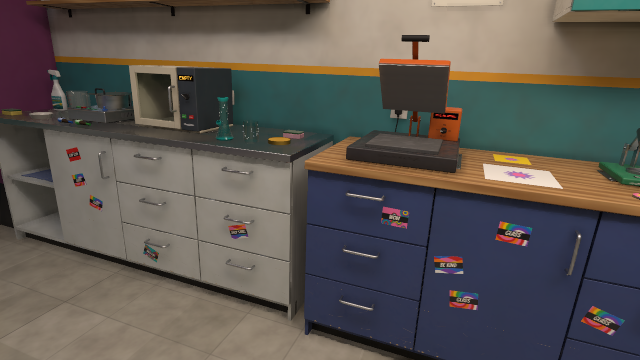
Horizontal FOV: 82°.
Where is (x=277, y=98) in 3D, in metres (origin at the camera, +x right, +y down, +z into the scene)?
(-0.244, -0.468, 2.105)

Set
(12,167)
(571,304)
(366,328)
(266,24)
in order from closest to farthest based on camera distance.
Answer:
(571,304) → (366,328) → (266,24) → (12,167)

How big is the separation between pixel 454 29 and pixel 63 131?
209.6 cm

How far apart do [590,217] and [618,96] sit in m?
0.715

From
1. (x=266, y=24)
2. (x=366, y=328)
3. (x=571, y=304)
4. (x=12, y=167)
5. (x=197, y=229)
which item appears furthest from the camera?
(x=12, y=167)

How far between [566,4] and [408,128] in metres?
0.797

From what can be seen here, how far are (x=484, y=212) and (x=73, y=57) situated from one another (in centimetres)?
284.2

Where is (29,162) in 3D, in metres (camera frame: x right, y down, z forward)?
(-2.004, -0.121, 2.531)

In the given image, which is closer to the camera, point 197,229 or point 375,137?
point 375,137

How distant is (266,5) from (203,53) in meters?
0.501

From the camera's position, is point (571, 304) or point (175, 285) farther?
point (175, 285)

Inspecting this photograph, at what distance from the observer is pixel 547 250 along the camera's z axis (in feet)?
4.043

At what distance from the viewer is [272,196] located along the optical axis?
164.9cm

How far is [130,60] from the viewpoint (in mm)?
2419

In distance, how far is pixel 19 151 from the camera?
2.463 meters

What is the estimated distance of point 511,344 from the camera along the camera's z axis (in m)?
1.365

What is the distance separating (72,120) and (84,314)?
111.9 centimetres

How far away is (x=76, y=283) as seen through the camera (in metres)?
2.070

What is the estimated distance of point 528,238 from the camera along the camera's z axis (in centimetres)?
124.4

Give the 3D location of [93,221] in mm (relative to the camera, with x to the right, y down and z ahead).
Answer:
(-1330, 244, 2154)

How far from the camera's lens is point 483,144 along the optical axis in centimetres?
177.2

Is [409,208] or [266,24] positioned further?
[266,24]

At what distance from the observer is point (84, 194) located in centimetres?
211.9
